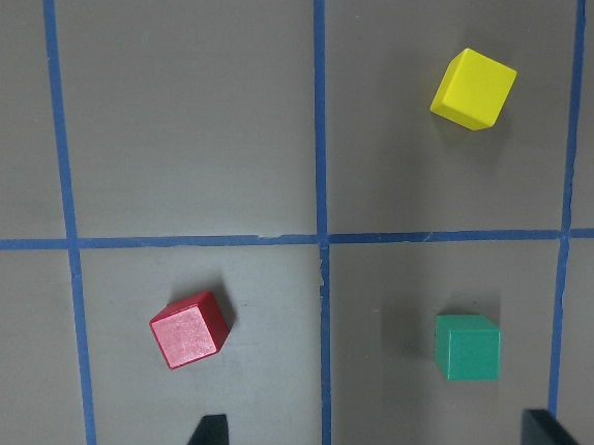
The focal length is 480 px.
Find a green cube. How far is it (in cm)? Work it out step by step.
Pixel: (468, 340)
Edges: (468, 315), (468, 380)
Span in the image = 380 - 315 = 65 px
Physical span: about 6.4 cm
Distance = focal length * physical span / span in the image = 480 * 6.4 / 65 = 47.3 cm
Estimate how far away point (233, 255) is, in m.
0.471
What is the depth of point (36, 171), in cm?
44.9
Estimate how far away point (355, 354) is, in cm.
49.2
